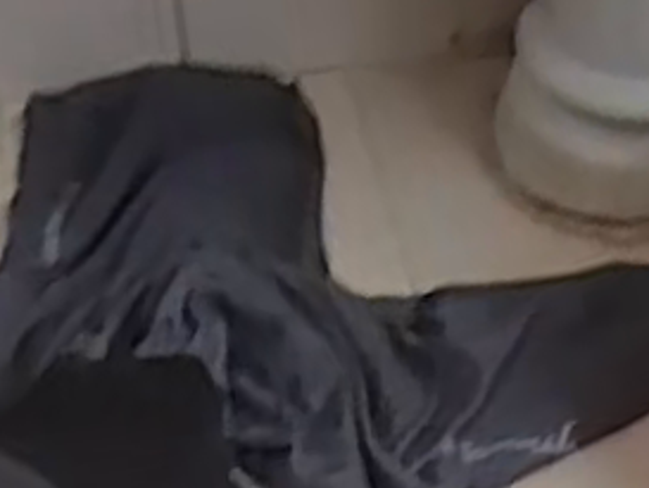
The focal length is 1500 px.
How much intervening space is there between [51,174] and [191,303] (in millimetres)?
365

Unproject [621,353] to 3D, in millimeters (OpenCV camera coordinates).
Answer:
(220, 81, 1094)

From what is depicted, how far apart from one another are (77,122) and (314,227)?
0.778ft

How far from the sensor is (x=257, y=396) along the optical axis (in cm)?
109.3

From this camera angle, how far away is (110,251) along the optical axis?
3.919 ft

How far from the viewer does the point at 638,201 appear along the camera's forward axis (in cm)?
121.8

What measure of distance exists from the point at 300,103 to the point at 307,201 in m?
0.10

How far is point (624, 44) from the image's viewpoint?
1.28 meters

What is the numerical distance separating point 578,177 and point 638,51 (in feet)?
0.50

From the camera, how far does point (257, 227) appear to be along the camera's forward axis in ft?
4.25

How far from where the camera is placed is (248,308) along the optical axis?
3.551 feet

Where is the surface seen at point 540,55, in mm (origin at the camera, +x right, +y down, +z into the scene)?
(185, -161, 1280)

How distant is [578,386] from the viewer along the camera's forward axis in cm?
107.2

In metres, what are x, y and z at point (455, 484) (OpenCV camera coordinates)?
(0.087, 0.162, 1.001)

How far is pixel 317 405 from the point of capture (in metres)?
1.09

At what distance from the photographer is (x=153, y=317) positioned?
1.04 m

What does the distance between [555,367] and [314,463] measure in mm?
193

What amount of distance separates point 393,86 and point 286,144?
107 mm
